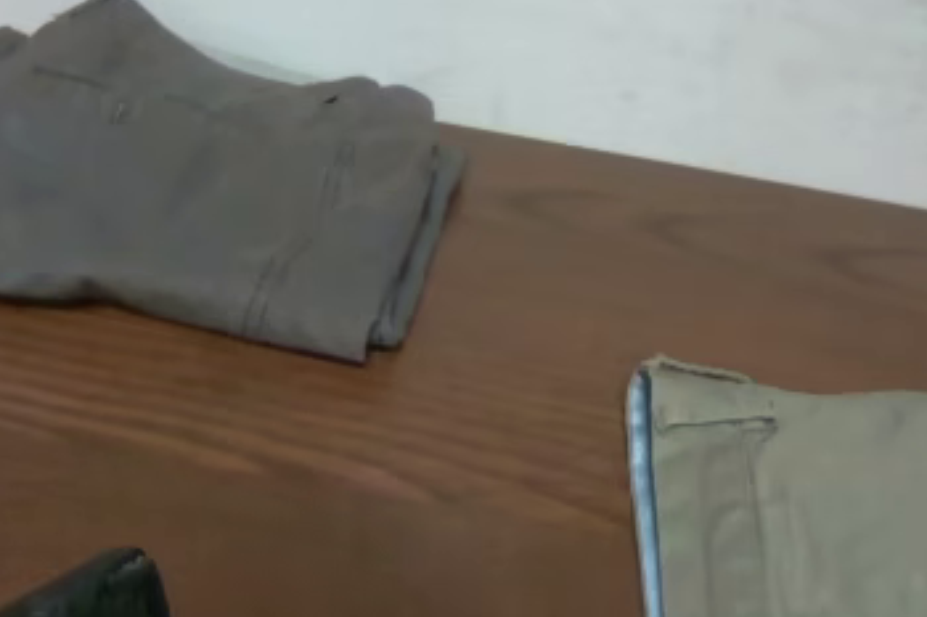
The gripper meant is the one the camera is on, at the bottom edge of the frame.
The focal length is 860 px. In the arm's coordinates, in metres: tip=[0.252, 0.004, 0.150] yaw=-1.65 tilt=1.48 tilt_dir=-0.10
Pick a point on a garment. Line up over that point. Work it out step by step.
Garment: pixel (70, 165)
Where the gripper would land: below the image
Gap right in the image: about -0.227 m
Gap up in the image: about 0.327 m
Image right, in the arm's axes = (cos(yaw), sin(yaw)) = (cos(-1.65), sin(-1.65)) = (-0.079, -0.997)
Image up, in the arm's axes = (-sin(yaw), cos(yaw)) = (0.997, -0.079)
Move = gap right * image right + gap up * image up = -0.227 * (-0.079, -0.997) + 0.327 * (0.997, -0.079) = (0.344, 0.200) m
Target = tip + move = (0.252, 0.004) + (0.344, 0.200) = (0.596, 0.204) m
Distance to move = sqrt(0.344^2 + 0.200^2) = 0.398 m
Already lined up (within 0.02 m)? 0.398 >= 0.02, so no
